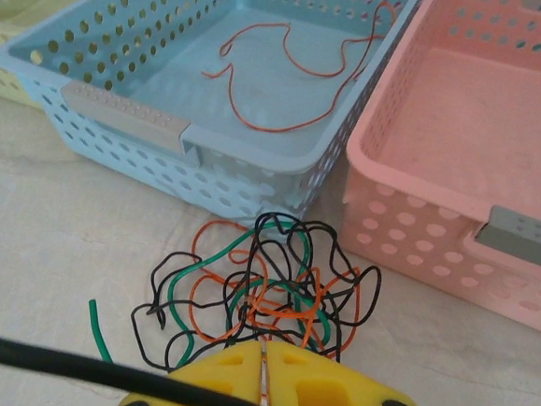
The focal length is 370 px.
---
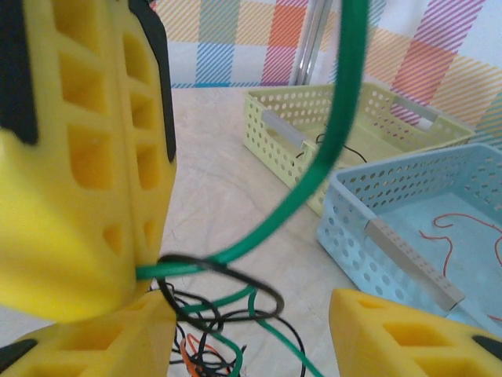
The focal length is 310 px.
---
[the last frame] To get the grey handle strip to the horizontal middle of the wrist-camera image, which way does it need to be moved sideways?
left

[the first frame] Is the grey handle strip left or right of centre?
left

